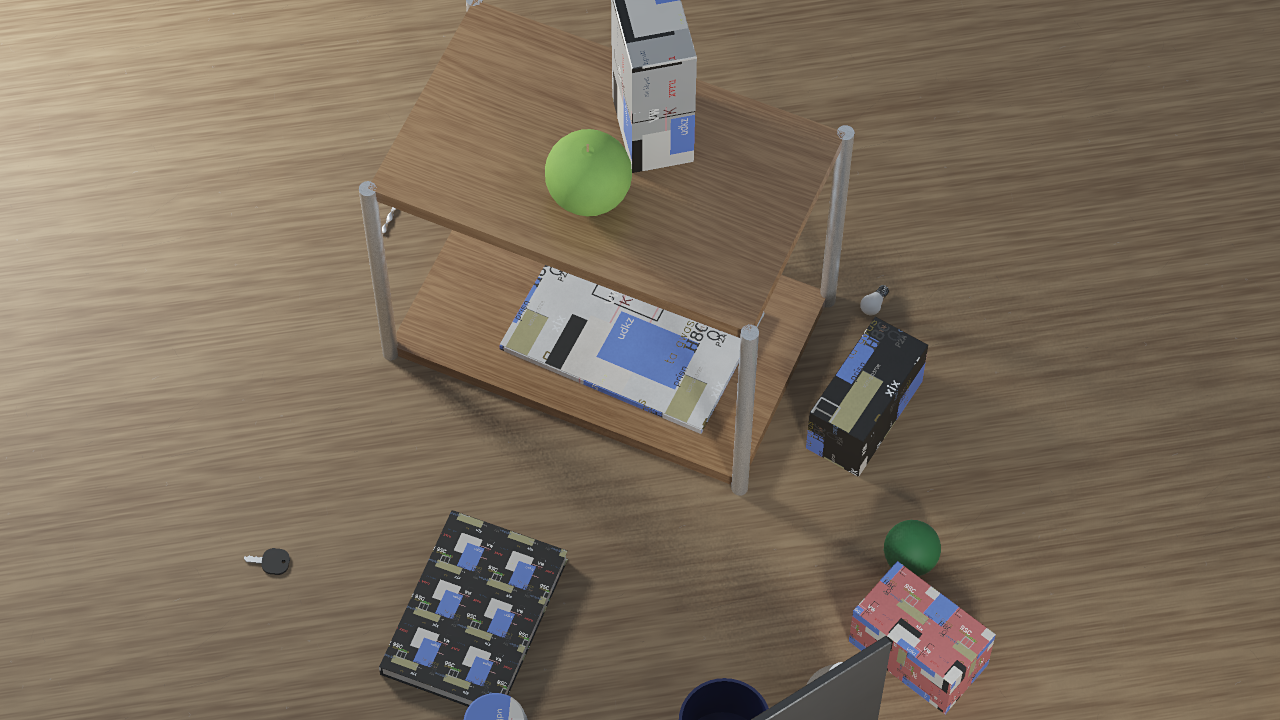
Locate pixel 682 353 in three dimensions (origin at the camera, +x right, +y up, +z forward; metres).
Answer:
(0.044, 0.007, 3.186)

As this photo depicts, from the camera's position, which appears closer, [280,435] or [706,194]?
[706,194]

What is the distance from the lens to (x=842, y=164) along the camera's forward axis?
9.848 feet

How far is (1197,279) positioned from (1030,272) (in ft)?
0.574

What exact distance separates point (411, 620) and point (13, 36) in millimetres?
847

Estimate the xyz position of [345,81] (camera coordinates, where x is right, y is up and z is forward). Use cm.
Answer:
(-32.0, 30.3, 338.0)

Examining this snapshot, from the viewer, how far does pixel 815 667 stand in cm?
304.7

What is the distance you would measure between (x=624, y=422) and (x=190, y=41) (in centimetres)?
67.8

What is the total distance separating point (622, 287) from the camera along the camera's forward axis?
9.485ft

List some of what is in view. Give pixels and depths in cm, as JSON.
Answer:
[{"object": "ball", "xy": [913, 546], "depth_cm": 305.0}]

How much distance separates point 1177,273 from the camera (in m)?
3.264

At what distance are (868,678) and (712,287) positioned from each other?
44.8cm

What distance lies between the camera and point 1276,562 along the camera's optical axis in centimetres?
310.2

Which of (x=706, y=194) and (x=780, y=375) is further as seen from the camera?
(x=780, y=375)

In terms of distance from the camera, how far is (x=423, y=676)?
3020 millimetres

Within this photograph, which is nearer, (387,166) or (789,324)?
(387,166)

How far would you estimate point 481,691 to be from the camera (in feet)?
9.883

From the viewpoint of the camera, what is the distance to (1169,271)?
326.6cm
